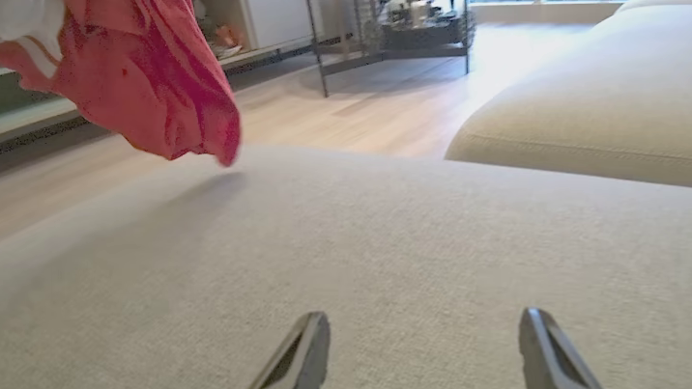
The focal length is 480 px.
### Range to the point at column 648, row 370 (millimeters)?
171 millimeters

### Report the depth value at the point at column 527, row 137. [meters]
0.583 meters

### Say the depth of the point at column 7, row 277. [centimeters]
36.1 centimeters

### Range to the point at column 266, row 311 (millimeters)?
261 millimeters

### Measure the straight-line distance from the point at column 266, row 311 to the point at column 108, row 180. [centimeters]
166.0 centimeters

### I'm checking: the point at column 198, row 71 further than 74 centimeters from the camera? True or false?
false

